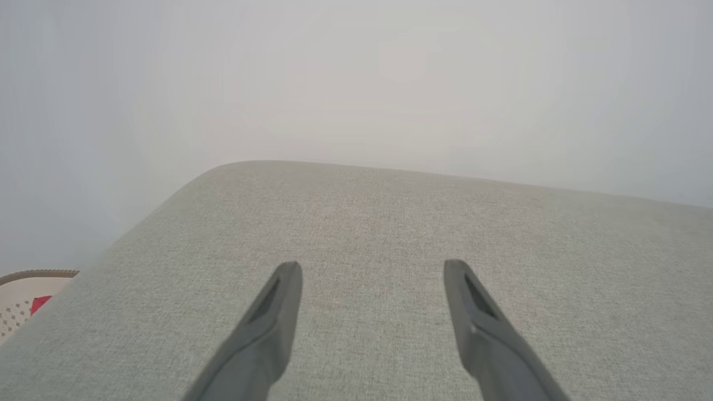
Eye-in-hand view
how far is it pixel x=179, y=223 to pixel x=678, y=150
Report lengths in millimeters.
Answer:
824 mm.
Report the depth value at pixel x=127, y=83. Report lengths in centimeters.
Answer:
69.4 cm.
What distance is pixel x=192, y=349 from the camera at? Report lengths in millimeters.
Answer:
245 mm.
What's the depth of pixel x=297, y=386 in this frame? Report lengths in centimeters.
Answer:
22.3 cm.
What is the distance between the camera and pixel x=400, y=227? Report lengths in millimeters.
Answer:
366 mm.
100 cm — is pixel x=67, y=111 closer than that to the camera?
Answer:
Yes.
